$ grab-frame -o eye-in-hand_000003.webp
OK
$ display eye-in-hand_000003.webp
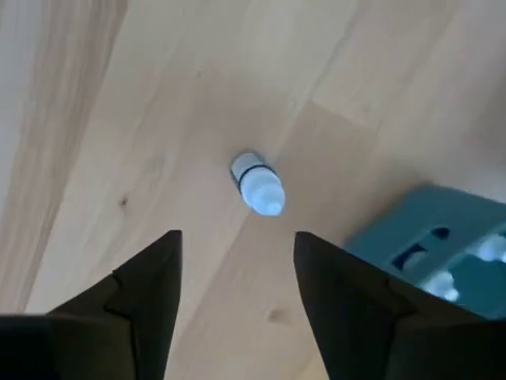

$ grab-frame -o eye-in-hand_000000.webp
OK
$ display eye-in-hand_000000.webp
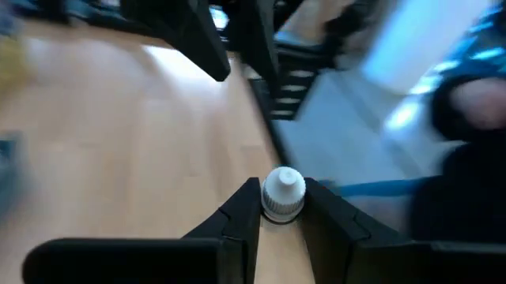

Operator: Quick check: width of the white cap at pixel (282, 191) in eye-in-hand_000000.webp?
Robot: 1.5 cm
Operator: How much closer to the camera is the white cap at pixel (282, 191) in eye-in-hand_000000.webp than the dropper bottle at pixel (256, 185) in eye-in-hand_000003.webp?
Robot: 5.6 cm
